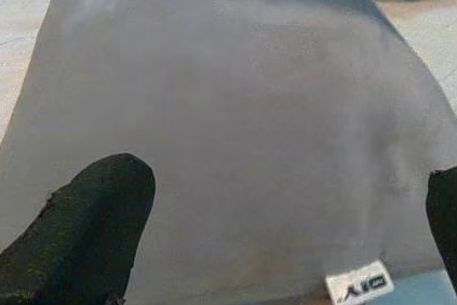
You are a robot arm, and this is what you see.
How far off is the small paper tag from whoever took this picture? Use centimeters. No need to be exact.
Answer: 19 cm.
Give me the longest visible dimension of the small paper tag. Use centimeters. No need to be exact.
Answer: 3 cm.
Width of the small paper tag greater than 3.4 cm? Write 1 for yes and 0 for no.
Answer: 0
